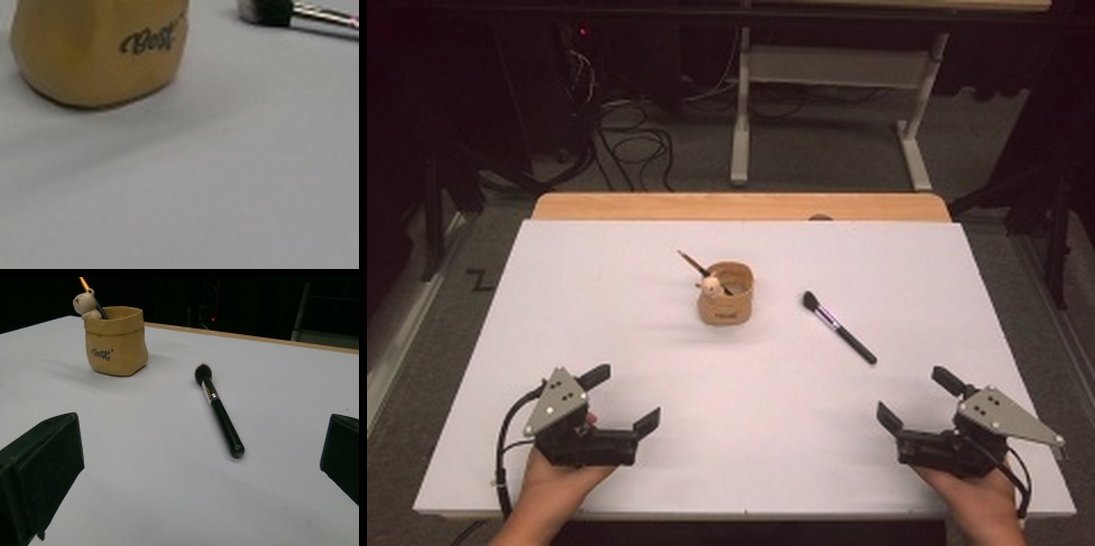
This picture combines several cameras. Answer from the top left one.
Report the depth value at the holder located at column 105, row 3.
247 mm
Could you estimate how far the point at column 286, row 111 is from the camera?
298 mm
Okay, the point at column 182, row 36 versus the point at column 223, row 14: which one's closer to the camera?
the point at column 182, row 36
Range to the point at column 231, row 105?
294 mm
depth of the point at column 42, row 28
260 mm
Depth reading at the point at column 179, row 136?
266 mm
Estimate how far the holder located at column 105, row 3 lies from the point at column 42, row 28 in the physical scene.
33 mm
